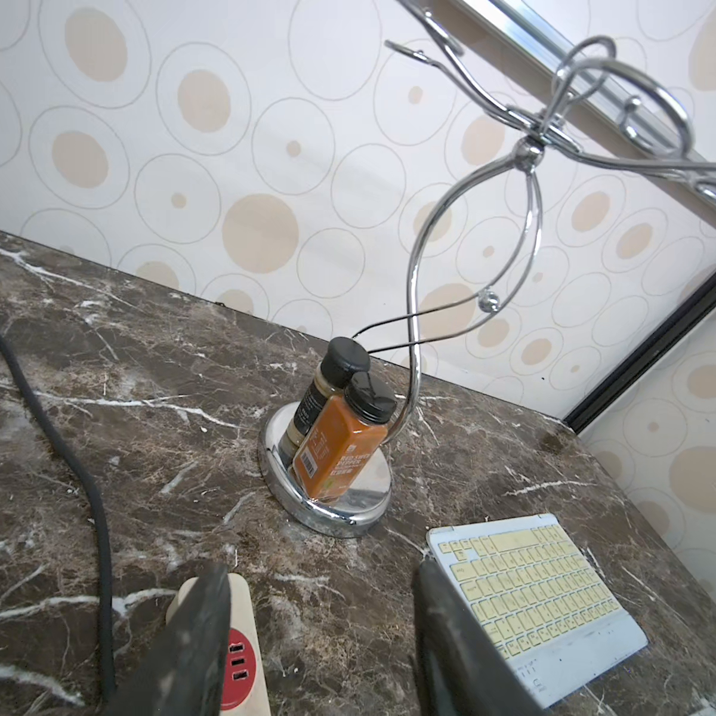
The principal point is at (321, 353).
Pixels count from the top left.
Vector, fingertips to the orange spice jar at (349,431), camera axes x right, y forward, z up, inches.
0.9, 8.4, -0.1
